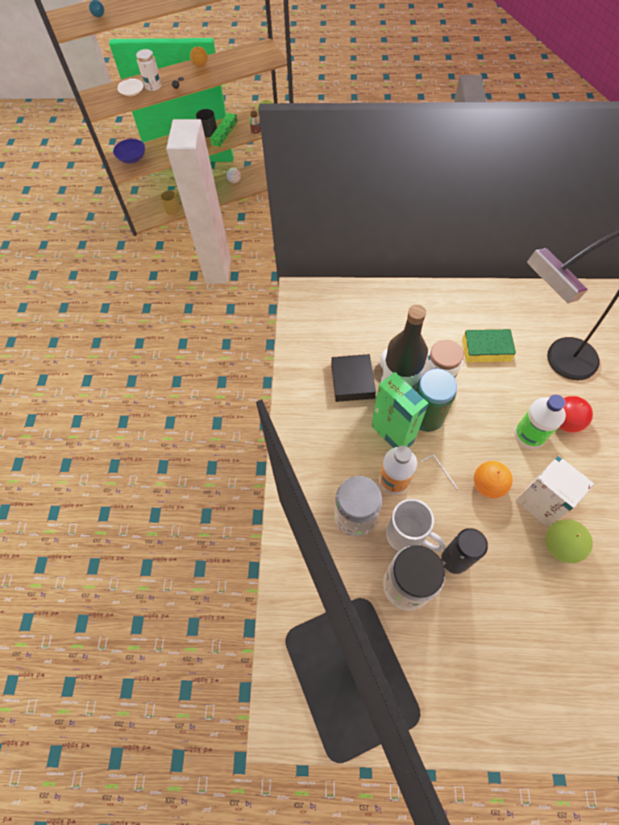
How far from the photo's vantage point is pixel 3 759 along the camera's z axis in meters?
1.65

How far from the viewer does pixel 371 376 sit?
1.16m

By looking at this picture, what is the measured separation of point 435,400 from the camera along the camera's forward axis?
101.0cm

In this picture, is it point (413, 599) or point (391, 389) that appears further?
point (391, 389)

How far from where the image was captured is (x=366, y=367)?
116.8cm

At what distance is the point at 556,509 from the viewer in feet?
3.17

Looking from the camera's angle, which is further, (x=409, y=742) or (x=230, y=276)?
(x=230, y=276)

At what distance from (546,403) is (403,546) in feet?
1.24

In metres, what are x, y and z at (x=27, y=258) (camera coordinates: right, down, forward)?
(-1.357, -0.741, 2.578)

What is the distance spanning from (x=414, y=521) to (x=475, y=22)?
3.67m

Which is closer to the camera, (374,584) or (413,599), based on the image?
(413,599)

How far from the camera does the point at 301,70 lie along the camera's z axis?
10.535 feet

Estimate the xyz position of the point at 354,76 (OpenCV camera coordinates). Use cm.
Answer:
(26.4, -198.9, 317.3)

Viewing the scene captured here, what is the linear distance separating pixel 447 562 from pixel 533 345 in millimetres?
559

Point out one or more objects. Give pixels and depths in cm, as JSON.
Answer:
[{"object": "bottle", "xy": [408, 350], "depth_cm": 96.2}]

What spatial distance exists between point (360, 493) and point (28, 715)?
4.856 feet

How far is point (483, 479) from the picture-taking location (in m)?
1.02

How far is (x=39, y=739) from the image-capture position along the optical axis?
1667mm
